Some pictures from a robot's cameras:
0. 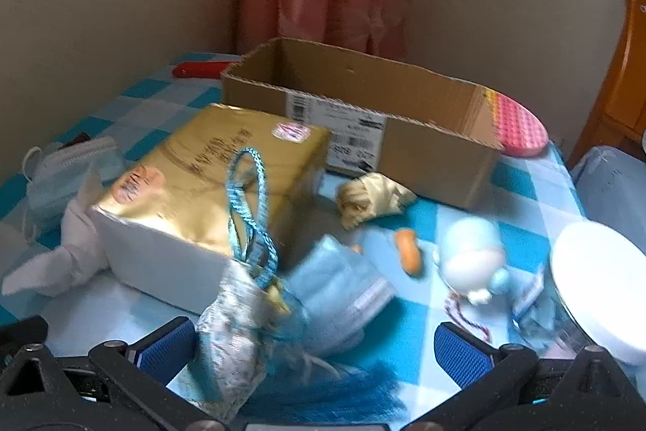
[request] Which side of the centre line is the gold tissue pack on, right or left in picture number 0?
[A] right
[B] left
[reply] [B]
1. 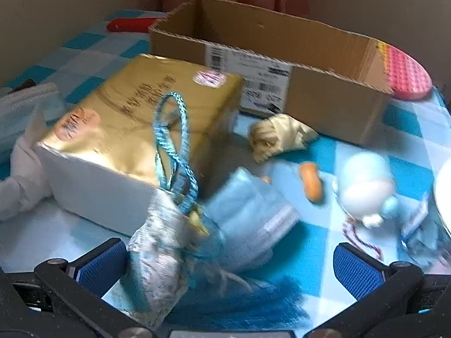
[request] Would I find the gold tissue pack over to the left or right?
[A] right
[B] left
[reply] [B]
